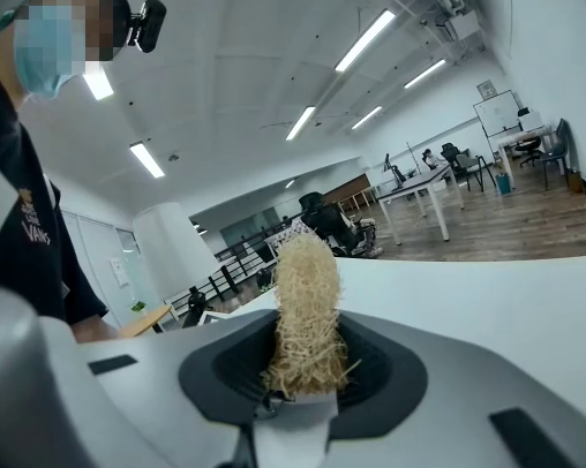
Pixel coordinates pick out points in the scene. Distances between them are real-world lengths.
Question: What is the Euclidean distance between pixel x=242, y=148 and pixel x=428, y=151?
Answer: 5.502 m

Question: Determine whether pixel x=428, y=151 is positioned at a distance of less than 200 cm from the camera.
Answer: no

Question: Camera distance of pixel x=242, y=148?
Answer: 4.554 m

